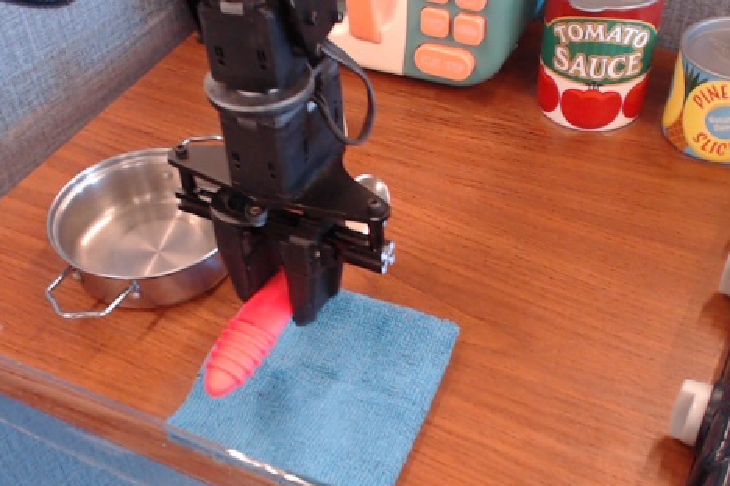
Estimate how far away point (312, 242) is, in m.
0.370
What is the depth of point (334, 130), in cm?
37.9
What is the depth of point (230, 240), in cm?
39.1
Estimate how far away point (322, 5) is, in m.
0.332
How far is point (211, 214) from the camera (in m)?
0.387
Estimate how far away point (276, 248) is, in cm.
41.9
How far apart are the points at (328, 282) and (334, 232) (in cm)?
3.7
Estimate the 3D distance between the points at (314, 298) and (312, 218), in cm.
3.5
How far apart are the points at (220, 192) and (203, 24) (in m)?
0.076
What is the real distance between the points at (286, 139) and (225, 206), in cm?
5.4
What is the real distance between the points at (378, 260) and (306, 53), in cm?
8.4
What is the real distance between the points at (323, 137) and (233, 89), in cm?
4.6
